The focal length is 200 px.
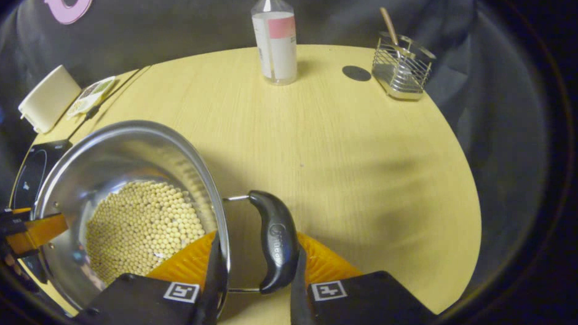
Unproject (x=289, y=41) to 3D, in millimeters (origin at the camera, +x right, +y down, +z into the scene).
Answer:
(10, -191, 230)

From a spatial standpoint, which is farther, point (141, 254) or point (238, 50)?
point (238, 50)

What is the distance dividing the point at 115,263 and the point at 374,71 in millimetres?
503

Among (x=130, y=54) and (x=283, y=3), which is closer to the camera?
(x=283, y=3)

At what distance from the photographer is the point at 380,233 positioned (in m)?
0.176

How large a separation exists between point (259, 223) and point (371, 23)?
1.637ft

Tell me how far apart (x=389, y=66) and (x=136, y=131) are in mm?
356

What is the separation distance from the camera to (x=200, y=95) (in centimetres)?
29.4

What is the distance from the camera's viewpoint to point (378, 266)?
0.516 feet

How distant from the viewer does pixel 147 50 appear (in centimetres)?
33.6

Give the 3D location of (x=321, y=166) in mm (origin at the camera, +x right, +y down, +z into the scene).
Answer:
(37, 6, 220)

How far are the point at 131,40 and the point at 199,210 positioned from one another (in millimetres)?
524

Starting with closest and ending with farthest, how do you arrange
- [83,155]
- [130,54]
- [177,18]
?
1. [83,155]
2. [177,18]
3. [130,54]

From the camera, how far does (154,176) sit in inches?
7.31

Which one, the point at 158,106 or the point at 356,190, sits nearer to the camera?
the point at 356,190

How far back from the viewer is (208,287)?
68 millimetres

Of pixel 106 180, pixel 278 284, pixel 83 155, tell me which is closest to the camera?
pixel 278 284

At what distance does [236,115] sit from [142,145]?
5.65 inches

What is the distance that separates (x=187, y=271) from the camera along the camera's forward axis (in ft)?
0.251

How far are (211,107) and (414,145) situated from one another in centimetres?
30.4

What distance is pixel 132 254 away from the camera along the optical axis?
0.142 m

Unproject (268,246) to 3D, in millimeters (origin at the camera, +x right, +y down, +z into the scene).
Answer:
(-10, 57, 108)

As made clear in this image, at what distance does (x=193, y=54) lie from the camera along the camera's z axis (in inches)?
15.15
